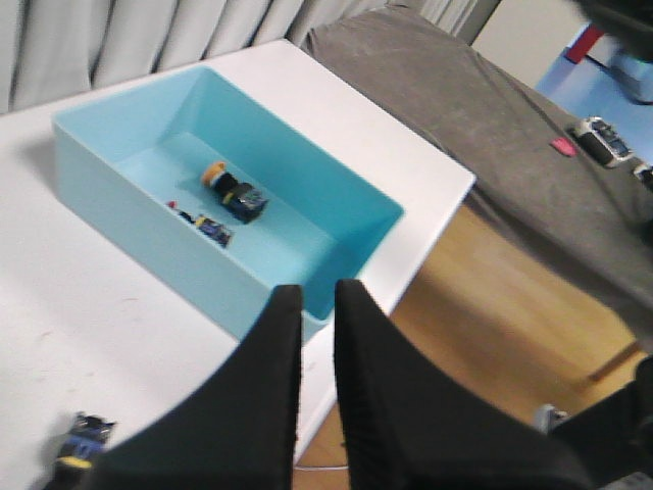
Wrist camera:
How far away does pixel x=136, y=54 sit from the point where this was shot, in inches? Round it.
25 inches
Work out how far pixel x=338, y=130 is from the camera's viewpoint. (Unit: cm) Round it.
87 centimeters
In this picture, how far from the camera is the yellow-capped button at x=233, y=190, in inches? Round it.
24 inches
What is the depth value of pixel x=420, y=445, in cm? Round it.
7 centimeters
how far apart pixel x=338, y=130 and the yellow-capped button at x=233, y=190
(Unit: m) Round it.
0.32 meters
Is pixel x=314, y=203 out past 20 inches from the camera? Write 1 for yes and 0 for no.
1
